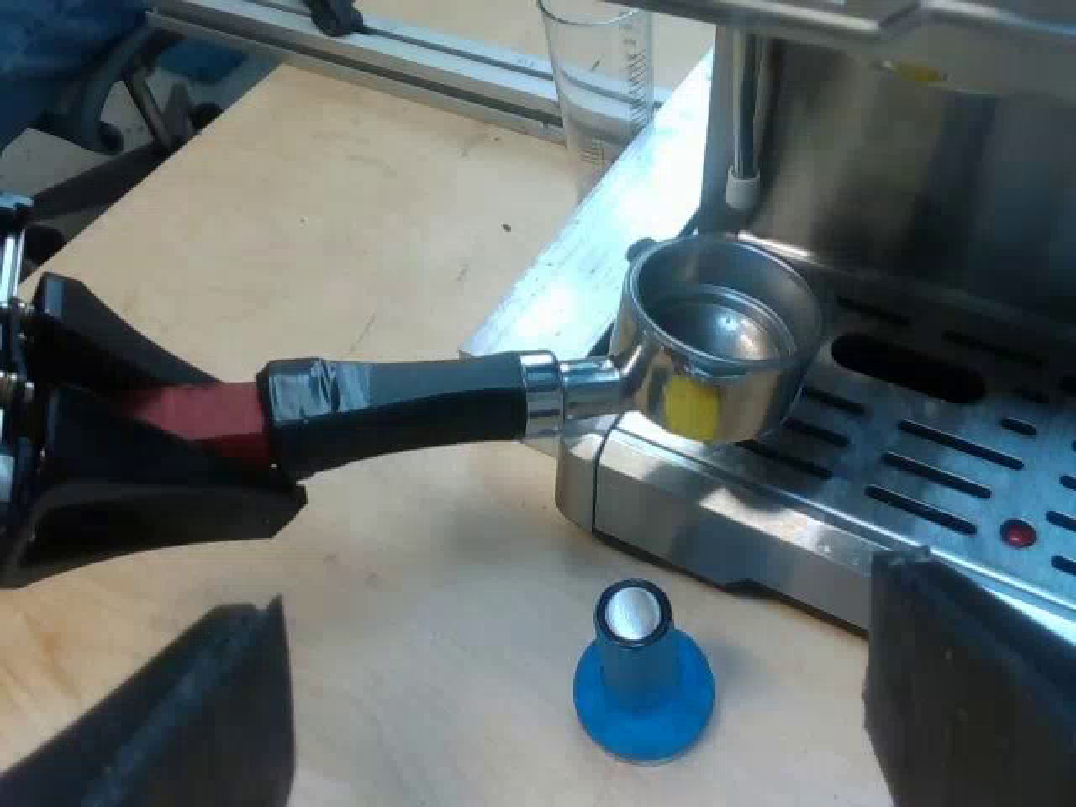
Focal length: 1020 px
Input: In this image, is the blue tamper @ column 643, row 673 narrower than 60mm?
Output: Yep
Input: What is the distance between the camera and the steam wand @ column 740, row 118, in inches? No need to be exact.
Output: About 15in
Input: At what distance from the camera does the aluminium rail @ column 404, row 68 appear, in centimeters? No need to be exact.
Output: About 61cm
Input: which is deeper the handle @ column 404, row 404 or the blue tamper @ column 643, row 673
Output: The blue tamper
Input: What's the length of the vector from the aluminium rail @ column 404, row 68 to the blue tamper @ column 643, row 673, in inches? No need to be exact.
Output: About 16in
